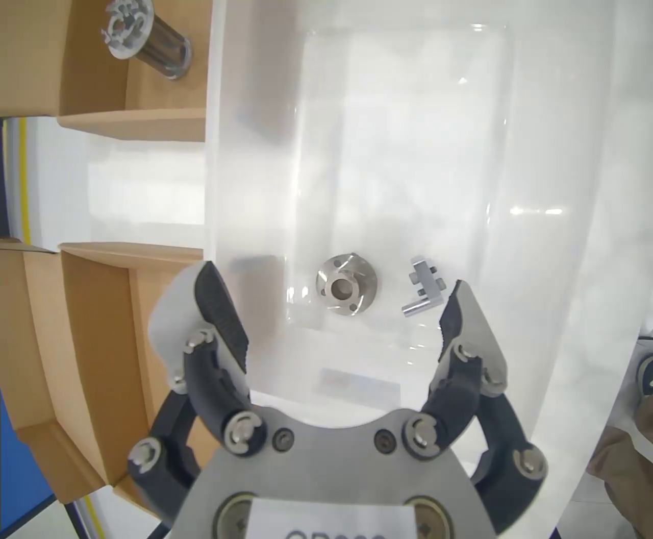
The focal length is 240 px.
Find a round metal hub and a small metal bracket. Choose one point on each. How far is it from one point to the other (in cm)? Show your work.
Round metal hub: at (345, 281), depth ≈ 20.5 cm
Small metal bracket: at (425, 275), depth ≈ 19.2 cm
Gap across the image ≈ 6.2 cm
Depth gap = 20.5 - 19.2 = 1.3 cm
Straight-line distance = √(gap across the image² + depth gap²) = √(6.2² + 1.3²) = 6.3 cm
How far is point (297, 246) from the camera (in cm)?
23.1
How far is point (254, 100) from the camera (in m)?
0.165
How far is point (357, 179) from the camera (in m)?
0.209
